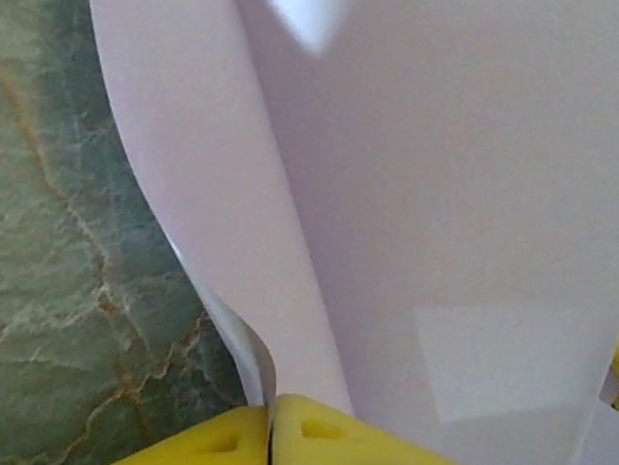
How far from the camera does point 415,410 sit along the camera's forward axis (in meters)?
0.133

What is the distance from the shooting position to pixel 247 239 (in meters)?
0.100

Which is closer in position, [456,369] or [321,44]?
[321,44]

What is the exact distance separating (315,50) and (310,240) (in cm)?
3.1

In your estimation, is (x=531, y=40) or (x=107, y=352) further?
(x=531, y=40)

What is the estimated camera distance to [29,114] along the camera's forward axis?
7.5 cm

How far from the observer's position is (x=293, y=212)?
107 mm

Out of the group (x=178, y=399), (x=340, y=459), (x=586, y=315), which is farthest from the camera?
(x=586, y=315)

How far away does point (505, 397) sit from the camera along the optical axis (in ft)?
0.487

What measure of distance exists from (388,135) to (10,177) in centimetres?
6.6

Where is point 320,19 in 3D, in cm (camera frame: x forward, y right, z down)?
(10.2, 0.2, -3.4)

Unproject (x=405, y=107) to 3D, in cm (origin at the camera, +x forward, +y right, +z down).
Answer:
(11.8, 1.7, -2.3)

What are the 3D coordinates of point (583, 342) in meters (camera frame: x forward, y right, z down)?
(0.164, 0.066, 0.026)

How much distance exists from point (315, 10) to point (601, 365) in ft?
0.397

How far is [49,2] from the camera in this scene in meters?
0.074

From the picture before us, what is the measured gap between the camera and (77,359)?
0.277 ft

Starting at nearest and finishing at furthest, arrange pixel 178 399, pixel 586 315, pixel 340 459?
pixel 340 459 < pixel 178 399 < pixel 586 315

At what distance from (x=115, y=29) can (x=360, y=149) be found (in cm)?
4.8

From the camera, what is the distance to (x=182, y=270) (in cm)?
9.4

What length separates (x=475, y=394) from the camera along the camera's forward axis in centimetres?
14.3

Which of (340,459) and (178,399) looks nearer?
(340,459)

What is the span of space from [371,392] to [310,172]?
4.5 centimetres
